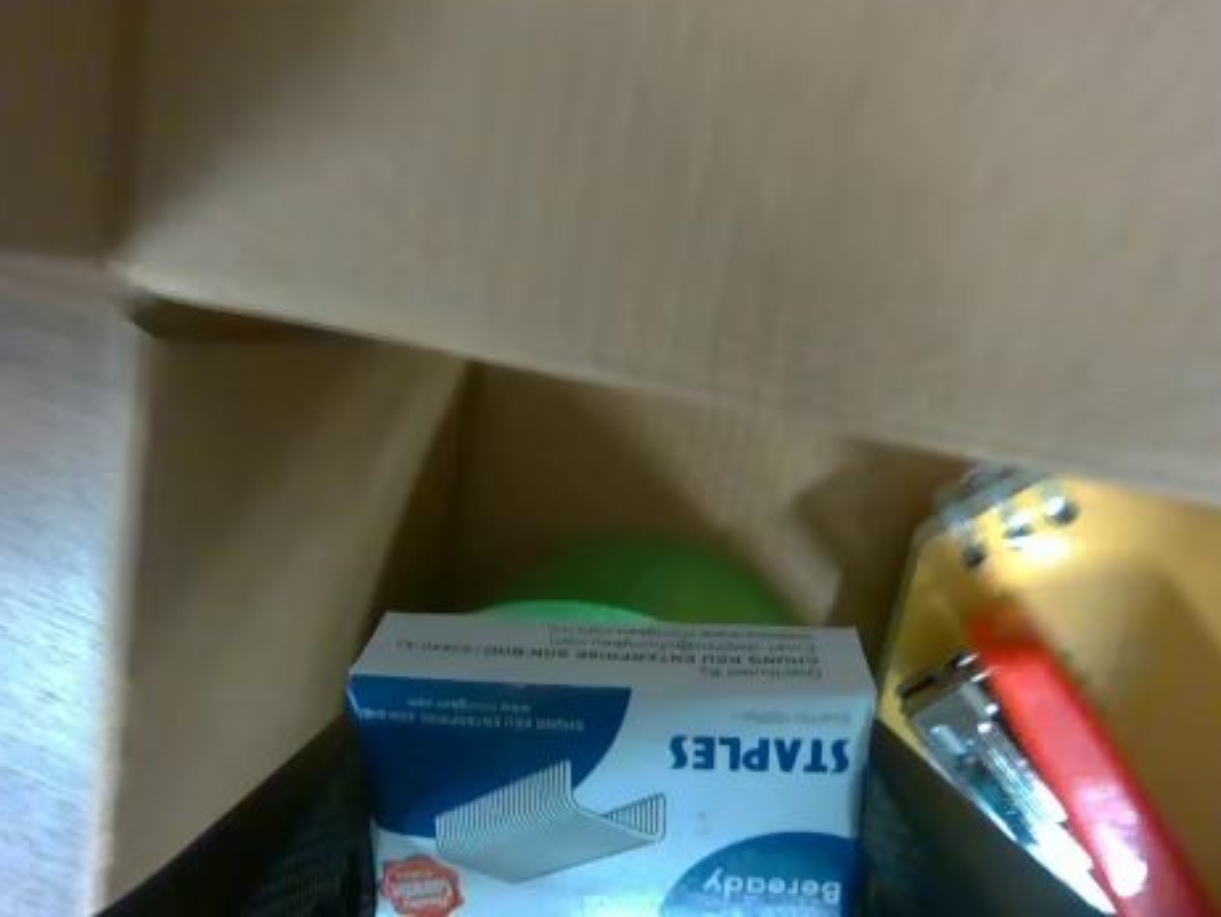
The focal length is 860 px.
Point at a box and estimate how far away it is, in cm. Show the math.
Position in the image: (648, 794)
Edges: (369, 763), (863, 776)
Apparent size = √((863 − 369)² + (776 − 763)²) = 494 px
Real size ≈ 4.8 cm
Depth = focal length × real size ÷ apparent size = 860 × 4.8 ÷ 494 = 8.4 cm
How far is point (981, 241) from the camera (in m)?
0.074
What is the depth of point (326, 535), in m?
0.138
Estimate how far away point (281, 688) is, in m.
0.135
